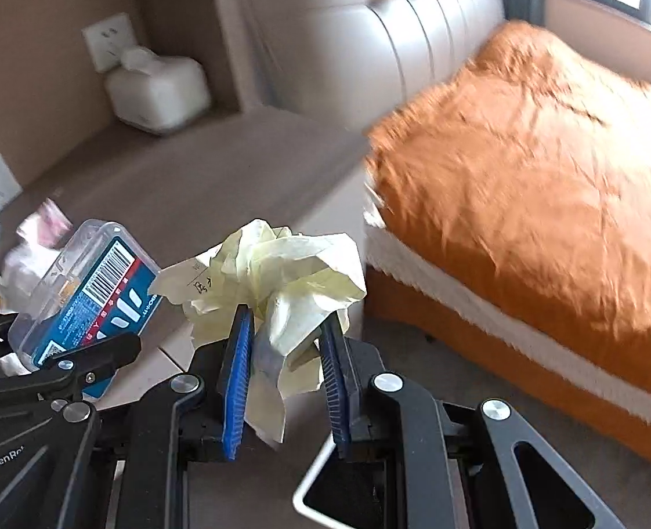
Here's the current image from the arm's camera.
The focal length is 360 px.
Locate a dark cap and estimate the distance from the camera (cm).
I don't see the dark cap anywhere in the frame.
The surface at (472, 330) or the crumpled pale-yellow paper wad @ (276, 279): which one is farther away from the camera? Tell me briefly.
the surface at (472, 330)
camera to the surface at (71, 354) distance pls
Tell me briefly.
The camera is 12.2 cm from the surface at (71, 354).
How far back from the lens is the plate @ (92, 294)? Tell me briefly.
I don't see the plate anywhere in the frame.
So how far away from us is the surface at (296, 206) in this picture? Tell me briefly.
That's 34.3 cm.
